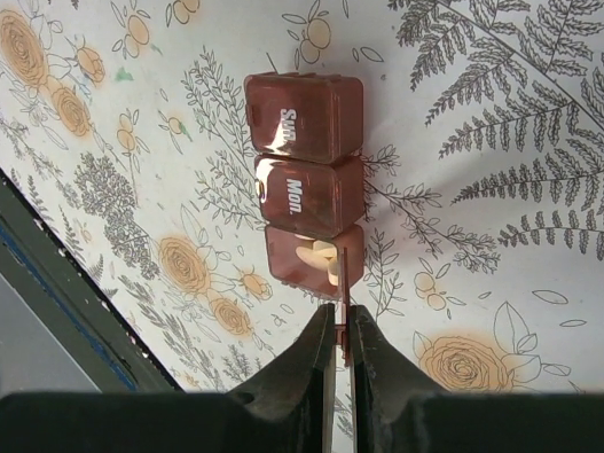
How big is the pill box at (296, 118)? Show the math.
Physical span ≈ 4.1 cm
Opposite edges: (248, 118), (362, 118)
Span in pixels = 362 − 248 = 114 px
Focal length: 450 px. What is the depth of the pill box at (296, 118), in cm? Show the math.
Distance = focal length × physical span / span in pixels = 450 × 4.1 / 114 = 16.2 cm
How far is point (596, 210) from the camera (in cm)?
14.6
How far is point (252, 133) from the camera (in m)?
0.17
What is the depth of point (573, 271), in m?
0.16
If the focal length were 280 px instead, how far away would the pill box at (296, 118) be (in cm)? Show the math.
Distance = focal length × physical span / span in pixels = 280 × 4.1 / 114 = 10.1 cm
